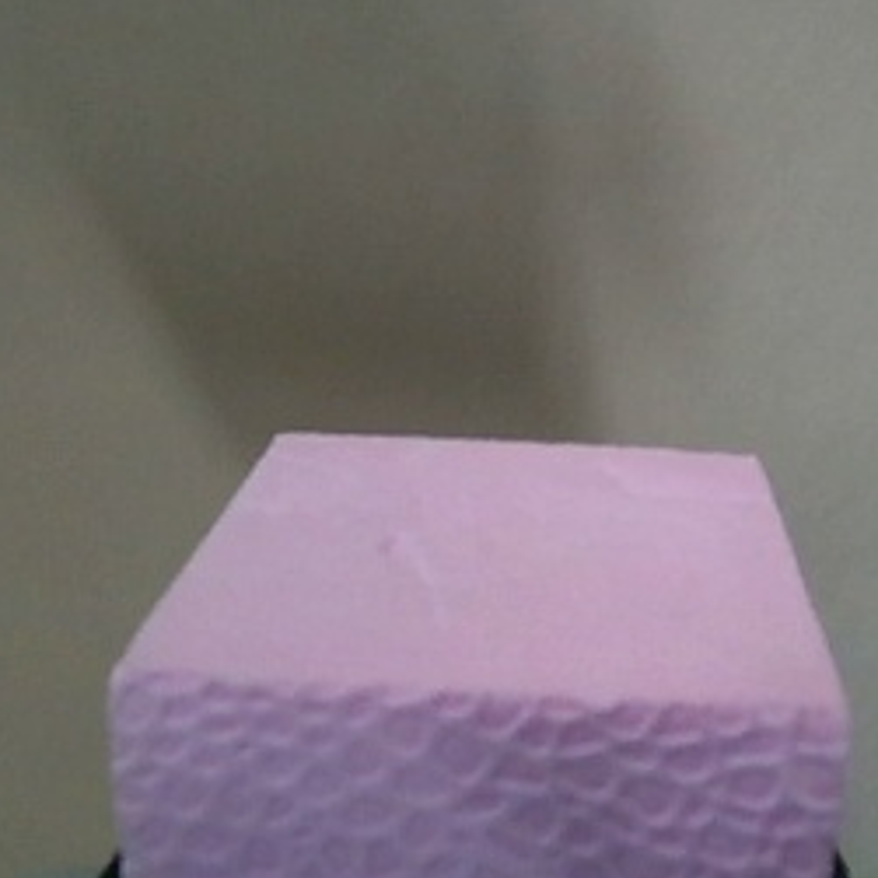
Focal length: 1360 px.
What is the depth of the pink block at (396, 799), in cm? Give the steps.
Real size ≈ 5.8 cm
Edge pixels: (117, 799), (841, 799)
Size in pixels = 841 - 117 = 724 px
Distance = focal length × real size / size in pixels = 1360 × 5.8 / 724 = 10.9 cm
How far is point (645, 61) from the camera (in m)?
0.227
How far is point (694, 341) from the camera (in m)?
0.238
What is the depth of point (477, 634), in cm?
11.4
